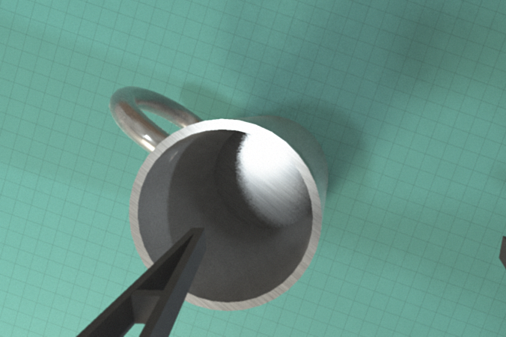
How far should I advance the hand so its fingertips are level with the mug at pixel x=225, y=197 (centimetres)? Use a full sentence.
Ignoring sideways offset, the mug at pixel x=225, y=197 is ahead of the fingertips along the tool axis by 11.9 centimetres.
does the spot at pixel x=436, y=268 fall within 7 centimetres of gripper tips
no
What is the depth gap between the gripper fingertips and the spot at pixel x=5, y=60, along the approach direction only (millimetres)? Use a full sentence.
In the gripper's forward direction, the gap from the tips to the spot at pixel x=5, y=60 measures 145 millimetres.
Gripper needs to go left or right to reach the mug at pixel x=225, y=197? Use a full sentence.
In the photo, the mug at pixel x=225, y=197 is found to the left of the gripper.
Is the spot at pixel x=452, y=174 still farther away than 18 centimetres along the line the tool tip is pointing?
no
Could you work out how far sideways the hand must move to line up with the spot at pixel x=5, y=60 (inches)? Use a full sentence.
The arm's lateral step to align the jaws with the spot at pixel x=5, y=60 is 7.3 inches to the left.
